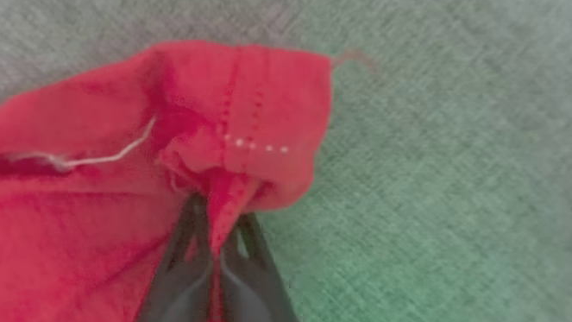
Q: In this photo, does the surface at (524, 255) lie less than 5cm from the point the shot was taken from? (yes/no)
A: No
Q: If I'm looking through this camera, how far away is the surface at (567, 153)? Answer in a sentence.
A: It's roughly 11.2cm from the lens.
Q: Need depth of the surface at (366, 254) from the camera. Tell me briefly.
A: 11.0cm from the camera.
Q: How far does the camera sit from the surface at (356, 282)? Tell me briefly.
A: 11.2cm from the camera.
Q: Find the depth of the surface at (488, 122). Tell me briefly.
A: 10.8cm or so.
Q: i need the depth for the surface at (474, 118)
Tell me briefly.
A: Somewhere near 10.7cm.
